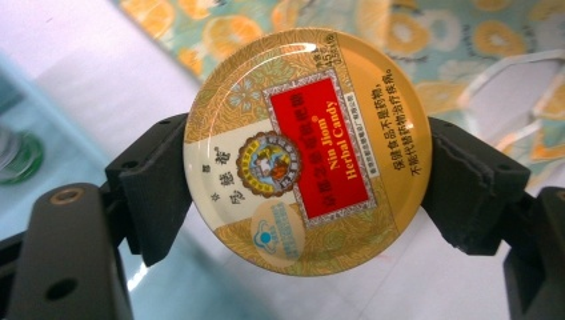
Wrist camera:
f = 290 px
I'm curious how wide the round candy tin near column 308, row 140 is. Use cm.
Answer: About 6.4 cm.
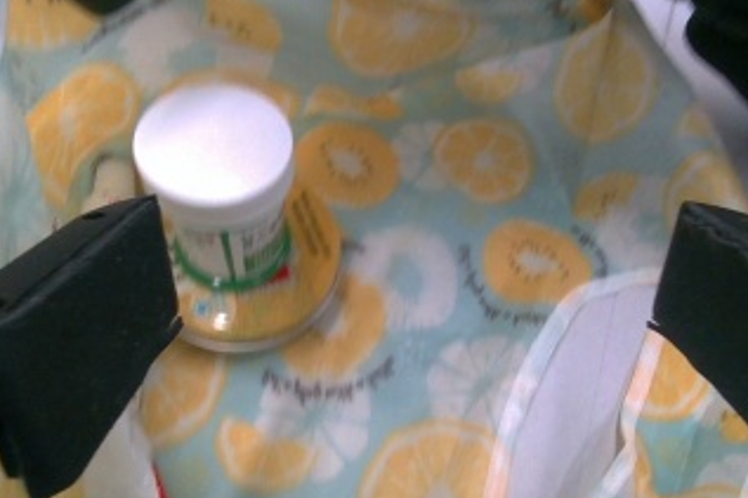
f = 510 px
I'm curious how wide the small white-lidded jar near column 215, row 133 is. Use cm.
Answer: About 3.5 cm.
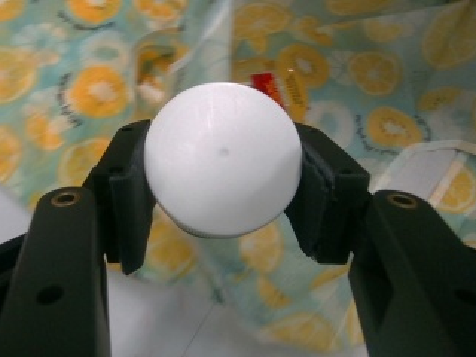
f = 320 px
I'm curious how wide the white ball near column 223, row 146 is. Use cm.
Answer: About 4.5 cm.
